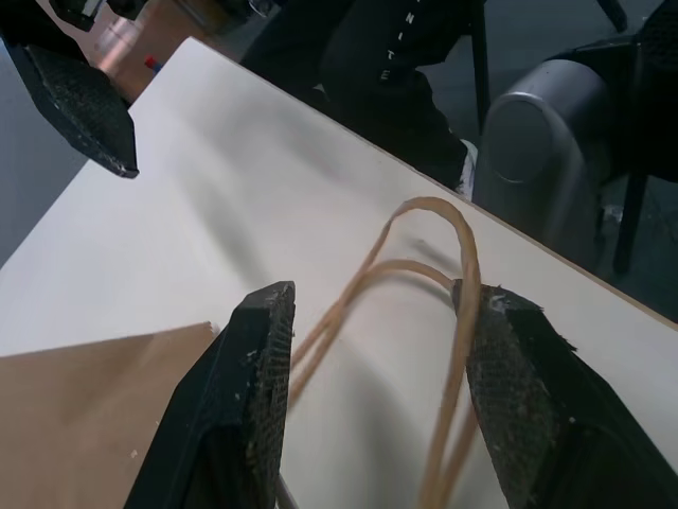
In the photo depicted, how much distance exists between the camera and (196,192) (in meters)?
0.265

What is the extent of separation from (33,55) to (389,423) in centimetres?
14.8

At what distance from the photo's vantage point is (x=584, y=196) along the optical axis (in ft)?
0.940

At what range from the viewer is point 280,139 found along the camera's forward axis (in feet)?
0.768

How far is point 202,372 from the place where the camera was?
0.068 m

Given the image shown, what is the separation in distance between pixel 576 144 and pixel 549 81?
0.163ft

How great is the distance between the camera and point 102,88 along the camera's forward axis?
13.7 cm

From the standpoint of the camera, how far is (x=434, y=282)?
13.0 cm

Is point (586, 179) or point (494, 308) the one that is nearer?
point (494, 308)

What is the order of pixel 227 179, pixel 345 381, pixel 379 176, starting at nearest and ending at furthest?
1. pixel 345 381
2. pixel 379 176
3. pixel 227 179

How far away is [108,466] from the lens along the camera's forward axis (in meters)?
0.130

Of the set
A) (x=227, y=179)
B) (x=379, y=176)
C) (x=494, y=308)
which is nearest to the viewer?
(x=494, y=308)

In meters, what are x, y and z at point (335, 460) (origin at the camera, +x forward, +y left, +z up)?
(0.119, 0.001, -0.059)

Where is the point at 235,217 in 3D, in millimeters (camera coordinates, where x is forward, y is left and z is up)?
(221, 55, 20)

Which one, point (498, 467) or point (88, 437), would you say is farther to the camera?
point (88, 437)

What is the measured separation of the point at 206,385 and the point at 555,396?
53 mm

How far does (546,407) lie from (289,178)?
0.169 metres

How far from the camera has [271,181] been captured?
217 millimetres

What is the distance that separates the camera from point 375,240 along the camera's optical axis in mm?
153

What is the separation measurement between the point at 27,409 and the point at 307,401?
9.5cm

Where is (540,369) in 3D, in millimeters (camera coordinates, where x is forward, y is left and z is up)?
(65, -32, -18)

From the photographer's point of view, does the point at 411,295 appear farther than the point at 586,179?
No

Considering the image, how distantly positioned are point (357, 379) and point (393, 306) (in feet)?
0.083
